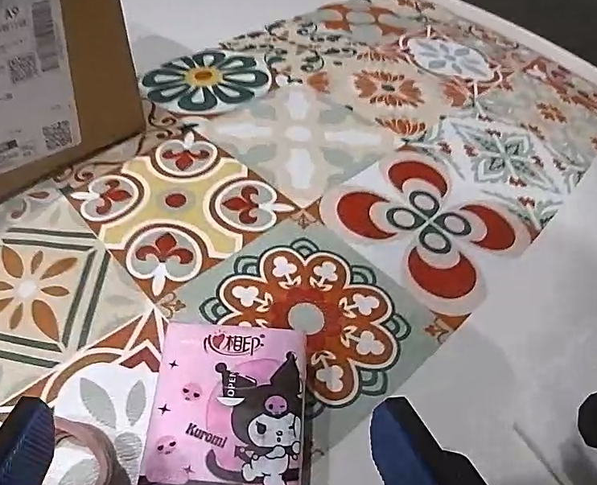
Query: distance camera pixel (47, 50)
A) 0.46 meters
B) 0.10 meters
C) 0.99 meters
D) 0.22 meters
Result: D) 0.22 meters
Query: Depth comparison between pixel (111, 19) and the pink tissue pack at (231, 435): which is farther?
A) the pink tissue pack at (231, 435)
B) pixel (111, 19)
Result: B) pixel (111, 19)
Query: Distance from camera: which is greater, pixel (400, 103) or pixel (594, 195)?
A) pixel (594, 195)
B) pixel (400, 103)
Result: B) pixel (400, 103)
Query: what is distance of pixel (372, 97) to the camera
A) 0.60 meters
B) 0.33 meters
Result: B) 0.33 meters
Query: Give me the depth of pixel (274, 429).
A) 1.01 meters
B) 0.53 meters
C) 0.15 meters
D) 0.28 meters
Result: C) 0.15 meters
